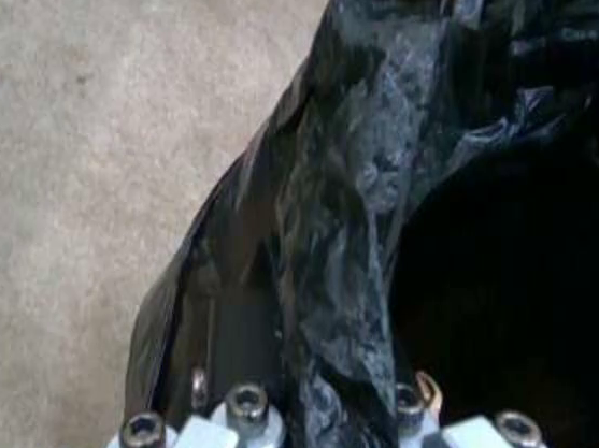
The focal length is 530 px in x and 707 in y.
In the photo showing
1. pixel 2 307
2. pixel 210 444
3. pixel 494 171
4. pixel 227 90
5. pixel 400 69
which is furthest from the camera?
pixel 227 90

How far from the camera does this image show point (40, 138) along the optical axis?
1.721 ft

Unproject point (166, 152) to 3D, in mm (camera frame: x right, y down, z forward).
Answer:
(-160, -64, 622)

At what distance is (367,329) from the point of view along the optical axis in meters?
0.090

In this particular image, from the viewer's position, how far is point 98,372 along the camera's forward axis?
0.452 metres

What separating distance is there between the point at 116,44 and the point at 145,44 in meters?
0.043

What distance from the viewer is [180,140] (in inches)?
25.47

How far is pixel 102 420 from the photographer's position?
1.430 feet

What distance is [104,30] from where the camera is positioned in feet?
2.135

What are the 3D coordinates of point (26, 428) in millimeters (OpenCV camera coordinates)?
(-220, 123, 394)

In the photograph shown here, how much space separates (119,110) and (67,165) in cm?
10.1

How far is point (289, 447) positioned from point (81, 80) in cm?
58.3

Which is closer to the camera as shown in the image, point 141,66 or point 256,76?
point 141,66

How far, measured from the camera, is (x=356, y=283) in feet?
0.301

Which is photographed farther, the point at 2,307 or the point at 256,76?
the point at 256,76

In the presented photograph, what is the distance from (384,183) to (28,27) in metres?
0.600

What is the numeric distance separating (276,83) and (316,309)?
76.8 cm

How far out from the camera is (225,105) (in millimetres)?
731

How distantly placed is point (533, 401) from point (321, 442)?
0.638 ft

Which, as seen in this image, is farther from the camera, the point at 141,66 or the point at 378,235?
the point at 141,66

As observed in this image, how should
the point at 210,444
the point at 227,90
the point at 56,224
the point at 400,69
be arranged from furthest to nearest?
the point at 227,90 → the point at 56,224 → the point at 400,69 → the point at 210,444

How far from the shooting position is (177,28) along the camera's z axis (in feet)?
2.441

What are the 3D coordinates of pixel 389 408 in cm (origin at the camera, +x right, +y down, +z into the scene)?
(1.5, 2.3, 8.7)
